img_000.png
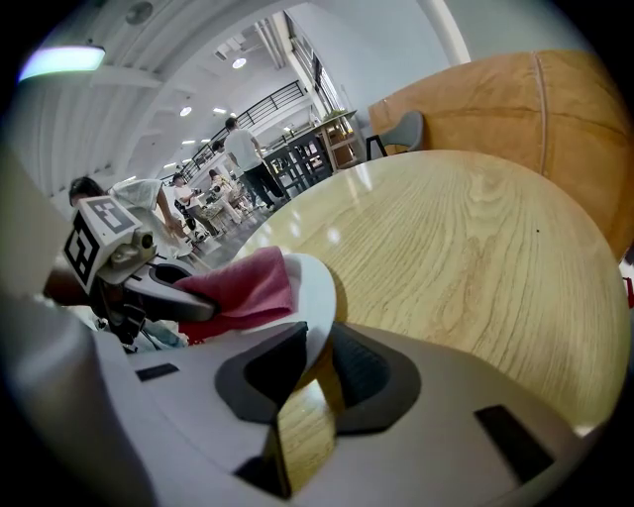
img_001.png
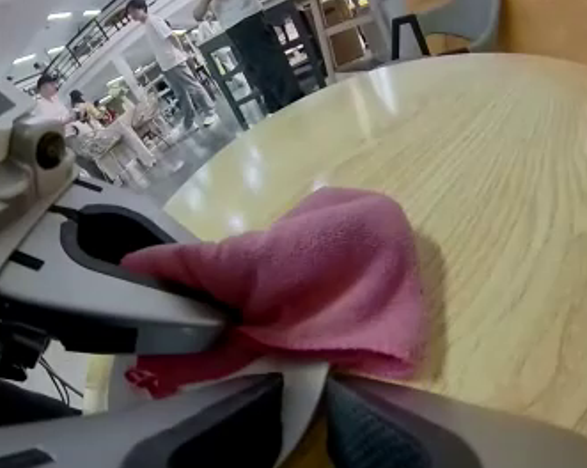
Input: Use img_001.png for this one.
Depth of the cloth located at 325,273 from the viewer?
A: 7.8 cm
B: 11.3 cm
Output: B
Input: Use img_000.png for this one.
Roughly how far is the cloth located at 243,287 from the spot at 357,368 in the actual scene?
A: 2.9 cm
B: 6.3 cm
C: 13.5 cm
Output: C
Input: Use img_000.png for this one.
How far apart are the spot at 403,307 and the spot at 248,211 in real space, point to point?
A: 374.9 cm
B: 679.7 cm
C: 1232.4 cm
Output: A
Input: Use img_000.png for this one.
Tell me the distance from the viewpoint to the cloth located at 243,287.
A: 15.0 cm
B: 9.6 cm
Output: A
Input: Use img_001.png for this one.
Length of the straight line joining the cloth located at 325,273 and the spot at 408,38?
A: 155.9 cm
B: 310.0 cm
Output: A
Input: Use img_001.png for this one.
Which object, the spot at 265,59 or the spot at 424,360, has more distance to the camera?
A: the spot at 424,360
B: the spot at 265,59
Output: B
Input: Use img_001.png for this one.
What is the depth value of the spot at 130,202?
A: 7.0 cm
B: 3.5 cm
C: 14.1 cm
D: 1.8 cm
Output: C
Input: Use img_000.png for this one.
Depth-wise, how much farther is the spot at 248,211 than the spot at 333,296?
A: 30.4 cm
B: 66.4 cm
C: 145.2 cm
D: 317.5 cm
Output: D
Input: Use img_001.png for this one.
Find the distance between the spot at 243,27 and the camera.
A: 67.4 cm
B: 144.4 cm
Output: B
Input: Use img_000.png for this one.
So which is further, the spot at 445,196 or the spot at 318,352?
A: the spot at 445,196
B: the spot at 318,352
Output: A
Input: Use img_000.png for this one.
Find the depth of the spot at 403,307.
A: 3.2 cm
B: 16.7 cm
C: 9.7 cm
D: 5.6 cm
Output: C
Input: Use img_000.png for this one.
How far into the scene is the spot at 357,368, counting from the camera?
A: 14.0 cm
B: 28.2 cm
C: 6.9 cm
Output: C
